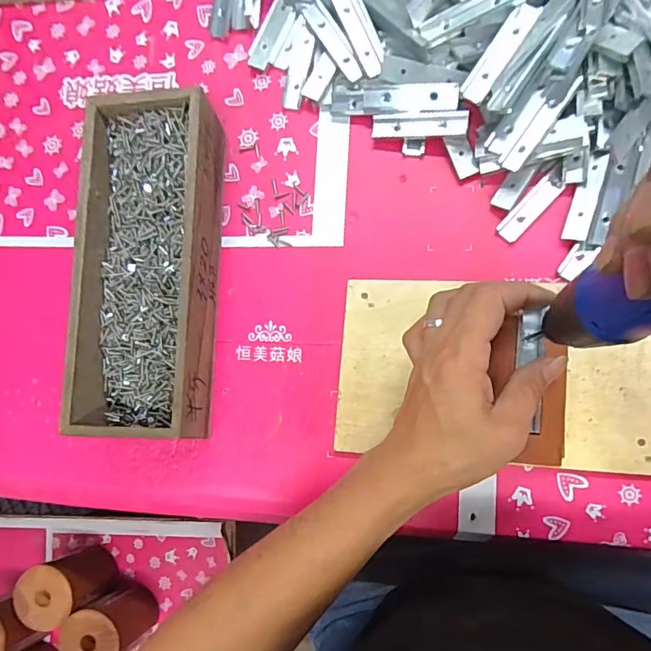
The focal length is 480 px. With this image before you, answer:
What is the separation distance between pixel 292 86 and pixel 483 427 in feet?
1.195

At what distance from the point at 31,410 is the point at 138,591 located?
0.353m

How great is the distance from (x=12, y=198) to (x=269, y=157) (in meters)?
0.260

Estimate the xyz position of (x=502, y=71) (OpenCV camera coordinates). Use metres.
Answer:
(0.135, -0.187, 0.398)

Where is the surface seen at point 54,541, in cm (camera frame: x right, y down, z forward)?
(-40.4, 32.6, 67.1)

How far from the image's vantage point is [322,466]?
1.276 feet

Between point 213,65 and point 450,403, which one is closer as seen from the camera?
point 450,403

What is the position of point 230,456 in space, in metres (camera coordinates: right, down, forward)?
(-0.081, 0.115, 0.396)

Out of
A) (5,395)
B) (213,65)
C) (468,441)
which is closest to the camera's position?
(468,441)

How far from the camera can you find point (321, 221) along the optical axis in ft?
1.449

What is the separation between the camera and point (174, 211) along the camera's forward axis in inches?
16.60

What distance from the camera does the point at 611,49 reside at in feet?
1.272

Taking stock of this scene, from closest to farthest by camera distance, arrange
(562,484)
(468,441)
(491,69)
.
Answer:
(468,441)
(562,484)
(491,69)

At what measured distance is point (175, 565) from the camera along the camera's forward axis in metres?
0.632

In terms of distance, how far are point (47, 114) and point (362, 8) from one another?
320mm

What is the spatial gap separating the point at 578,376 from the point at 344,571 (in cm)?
23.6

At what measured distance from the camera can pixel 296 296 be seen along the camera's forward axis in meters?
0.429

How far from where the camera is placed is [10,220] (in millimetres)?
491

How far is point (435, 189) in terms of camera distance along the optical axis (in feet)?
1.421

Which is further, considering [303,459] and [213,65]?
[213,65]

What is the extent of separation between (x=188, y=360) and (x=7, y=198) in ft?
0.931

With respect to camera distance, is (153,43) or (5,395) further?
(153,43)

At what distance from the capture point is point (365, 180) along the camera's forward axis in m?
0.446
